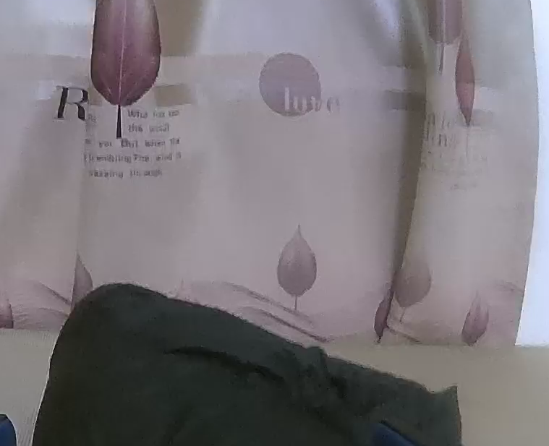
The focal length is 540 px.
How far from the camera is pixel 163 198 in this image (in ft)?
1.991

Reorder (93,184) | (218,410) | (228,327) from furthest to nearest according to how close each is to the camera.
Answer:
(93,184) → (228,327) → (218,410)

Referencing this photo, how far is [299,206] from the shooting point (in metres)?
0.671

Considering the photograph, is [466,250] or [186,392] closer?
[186,392]

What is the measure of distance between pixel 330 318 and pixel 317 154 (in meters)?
0.219

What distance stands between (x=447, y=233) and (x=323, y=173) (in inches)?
7.26

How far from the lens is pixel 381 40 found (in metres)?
0.643

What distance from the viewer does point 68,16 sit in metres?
0.558

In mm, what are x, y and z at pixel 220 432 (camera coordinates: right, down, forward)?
(-27, 111, 271)

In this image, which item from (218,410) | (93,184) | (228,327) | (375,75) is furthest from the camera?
(375,75)

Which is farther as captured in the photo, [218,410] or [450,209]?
[450,209]

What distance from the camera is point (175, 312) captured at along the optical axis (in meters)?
0.365

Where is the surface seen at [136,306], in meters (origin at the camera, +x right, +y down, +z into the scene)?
(-0.099, 0.059, 0.373)

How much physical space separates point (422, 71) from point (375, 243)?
233mm

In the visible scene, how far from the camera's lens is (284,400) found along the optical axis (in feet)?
1.026

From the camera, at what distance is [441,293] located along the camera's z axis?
0.718m

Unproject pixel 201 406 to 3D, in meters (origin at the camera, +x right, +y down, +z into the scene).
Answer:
(-0.040, 0.103, 0.288)

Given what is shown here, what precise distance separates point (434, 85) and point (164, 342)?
1.500 feet

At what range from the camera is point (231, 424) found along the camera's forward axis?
10.94 inches

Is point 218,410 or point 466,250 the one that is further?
point 466,250

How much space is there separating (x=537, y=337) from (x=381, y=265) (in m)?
0.342

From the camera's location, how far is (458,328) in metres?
0.752

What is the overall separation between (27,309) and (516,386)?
0.649 meters
